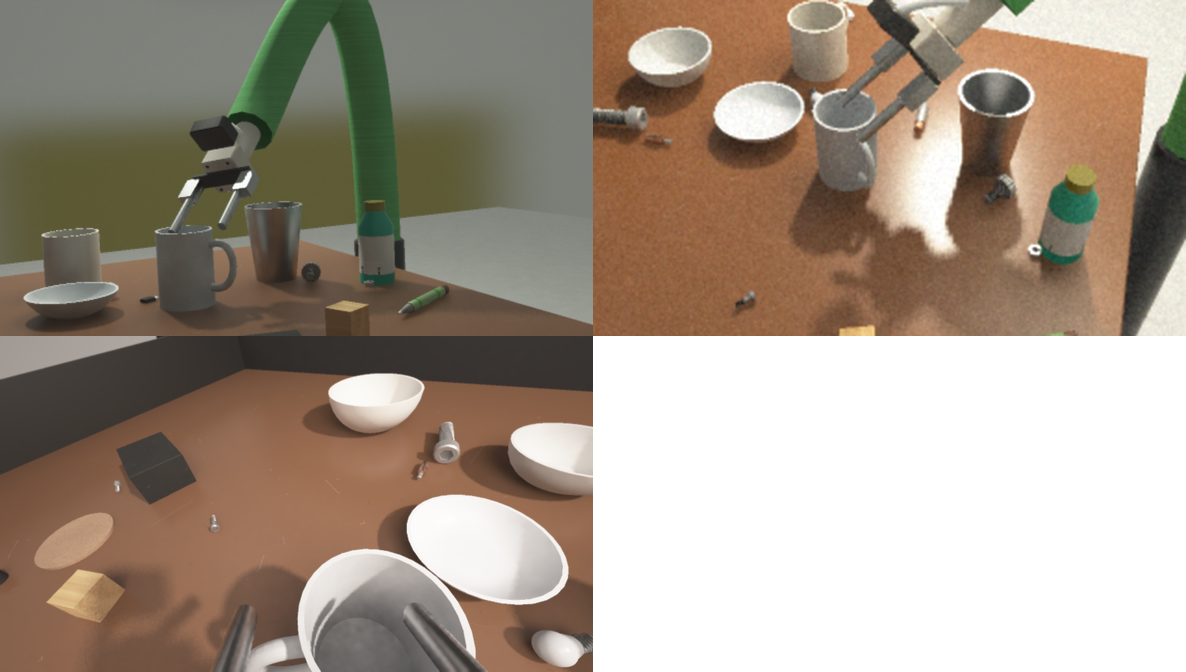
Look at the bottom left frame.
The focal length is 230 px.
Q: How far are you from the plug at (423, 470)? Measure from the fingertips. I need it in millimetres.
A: 273 millimetres.
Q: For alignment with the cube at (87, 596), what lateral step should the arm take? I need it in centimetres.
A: Left 20.9 centimetres.
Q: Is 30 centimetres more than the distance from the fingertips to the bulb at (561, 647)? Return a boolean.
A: True
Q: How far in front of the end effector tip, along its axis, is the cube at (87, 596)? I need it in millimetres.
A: 104 millimetres.
